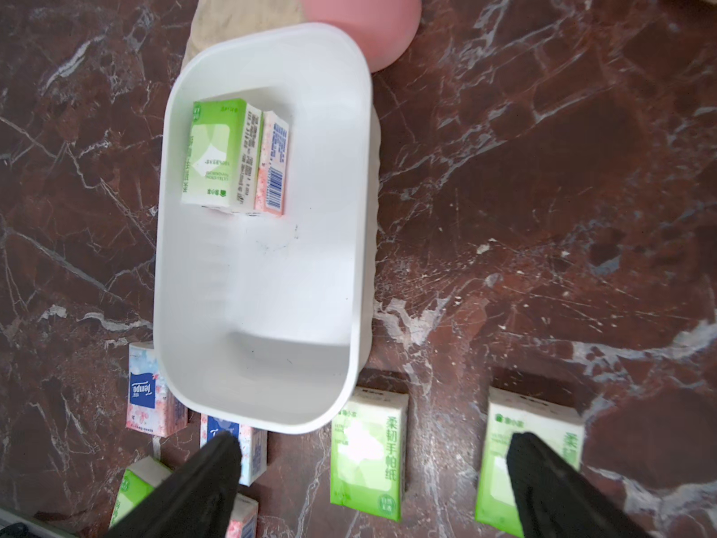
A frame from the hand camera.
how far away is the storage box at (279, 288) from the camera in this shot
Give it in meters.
0.270 m from the camera.
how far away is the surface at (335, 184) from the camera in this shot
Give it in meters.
0.253 m from the camera.
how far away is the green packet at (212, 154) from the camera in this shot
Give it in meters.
0.225 m from the camera.
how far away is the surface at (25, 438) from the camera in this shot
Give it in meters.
0.396 m from the camera.
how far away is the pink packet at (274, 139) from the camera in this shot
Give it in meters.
0.248 m from the camera.
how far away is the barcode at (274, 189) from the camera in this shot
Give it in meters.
0.253 m from the camera.
